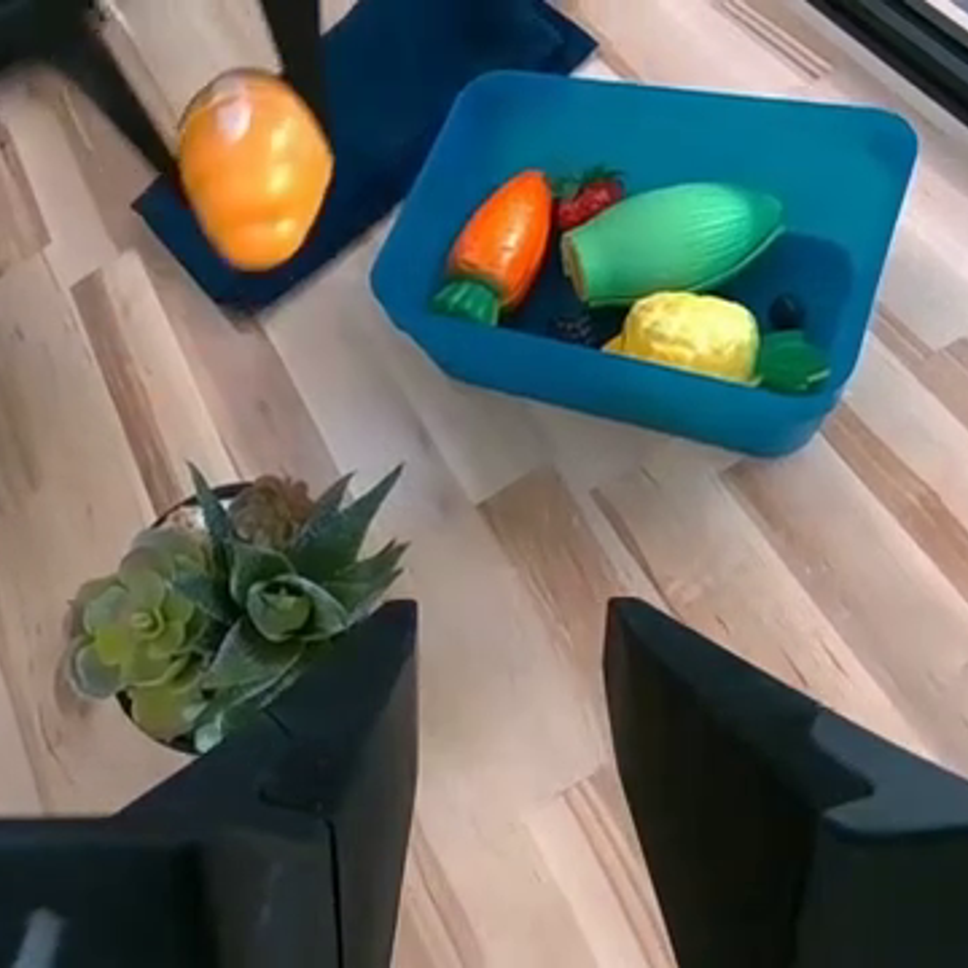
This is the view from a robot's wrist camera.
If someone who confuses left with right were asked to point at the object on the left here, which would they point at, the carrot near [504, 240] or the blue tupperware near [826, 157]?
the blue tupperware

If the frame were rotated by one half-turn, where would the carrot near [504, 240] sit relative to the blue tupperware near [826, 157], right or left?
right

